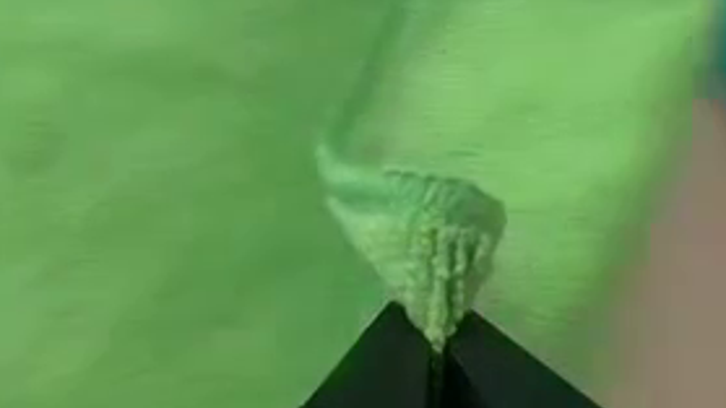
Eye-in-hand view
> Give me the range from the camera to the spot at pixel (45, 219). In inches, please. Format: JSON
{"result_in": 8.3}
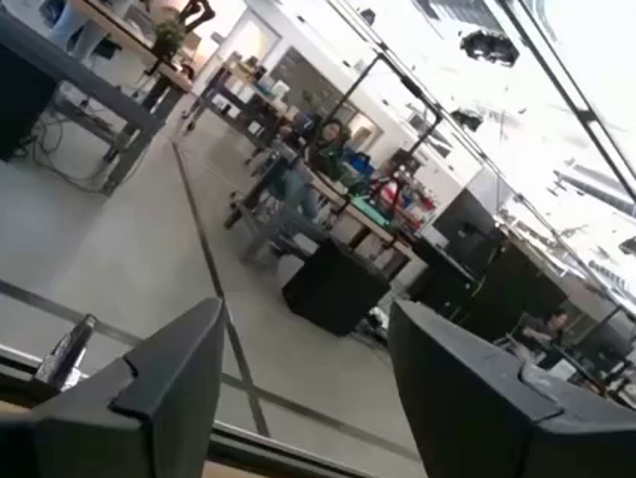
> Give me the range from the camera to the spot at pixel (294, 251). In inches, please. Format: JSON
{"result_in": 145.2}
